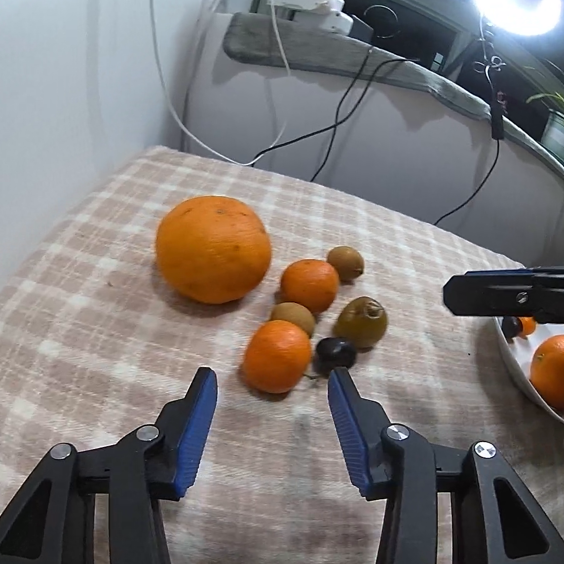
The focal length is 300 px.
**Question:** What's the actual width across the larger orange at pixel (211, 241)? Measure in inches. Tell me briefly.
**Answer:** Just about 2.7 inches.

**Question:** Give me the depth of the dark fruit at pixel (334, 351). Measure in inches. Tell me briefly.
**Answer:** Depth: 6.6 inches.

